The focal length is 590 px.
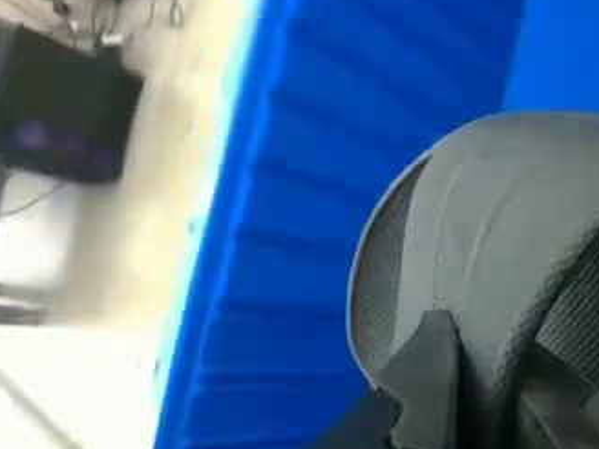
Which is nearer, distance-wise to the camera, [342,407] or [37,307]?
[342,407]

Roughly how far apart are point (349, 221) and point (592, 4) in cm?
21.3

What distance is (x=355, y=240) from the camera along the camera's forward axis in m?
0.32

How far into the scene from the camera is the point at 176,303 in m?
0.27

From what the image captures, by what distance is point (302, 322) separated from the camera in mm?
305

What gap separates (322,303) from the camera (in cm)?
31.2

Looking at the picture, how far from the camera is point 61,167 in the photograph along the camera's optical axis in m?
2.27

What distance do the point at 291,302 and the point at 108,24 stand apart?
275.9 cm

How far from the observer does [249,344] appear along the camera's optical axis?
0.942 ft

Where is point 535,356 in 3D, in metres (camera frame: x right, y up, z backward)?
(0.033, -0.019, -0.078)

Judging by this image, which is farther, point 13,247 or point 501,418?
point 13,247

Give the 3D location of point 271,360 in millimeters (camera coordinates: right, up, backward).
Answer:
(-13, -67, -297)

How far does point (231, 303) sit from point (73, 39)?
2.74m

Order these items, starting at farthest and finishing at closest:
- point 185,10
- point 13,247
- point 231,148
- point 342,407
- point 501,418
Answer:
1. point 13,247
2. point 185,10
3. point 342,407
4. point 231,148
5. point 501,418

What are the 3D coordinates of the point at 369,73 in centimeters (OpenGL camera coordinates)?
(3.7, 7.9, -31.0)

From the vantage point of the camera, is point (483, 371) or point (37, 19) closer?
point (483, 371)

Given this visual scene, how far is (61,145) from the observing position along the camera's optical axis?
7.413 feet

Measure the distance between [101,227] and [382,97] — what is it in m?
2.32

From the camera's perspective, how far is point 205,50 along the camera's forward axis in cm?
219.4

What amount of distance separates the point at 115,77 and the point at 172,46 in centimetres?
23.8

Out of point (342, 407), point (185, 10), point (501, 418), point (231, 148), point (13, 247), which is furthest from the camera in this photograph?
point (13, 247)

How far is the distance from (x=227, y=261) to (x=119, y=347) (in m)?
2.09

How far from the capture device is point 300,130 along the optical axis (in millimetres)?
287
